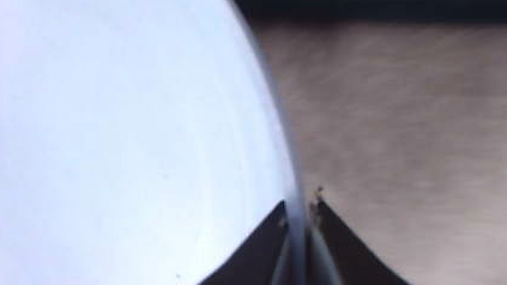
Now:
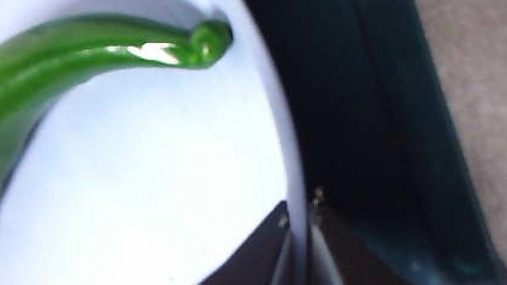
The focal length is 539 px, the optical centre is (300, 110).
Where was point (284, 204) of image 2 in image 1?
on the gripper
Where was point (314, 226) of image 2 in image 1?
on the gripper
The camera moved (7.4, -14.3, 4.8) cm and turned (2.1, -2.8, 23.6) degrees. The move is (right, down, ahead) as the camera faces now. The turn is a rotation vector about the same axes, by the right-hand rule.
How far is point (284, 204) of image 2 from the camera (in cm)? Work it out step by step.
Same point in image 1: it moves with the camera, so can't triangulate
Estimated depth: about 12.5 cm
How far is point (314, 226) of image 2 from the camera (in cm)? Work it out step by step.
Same point in image 1: it moves with the camera, so can't triangulate
Estimated depth: about 11.4 cm
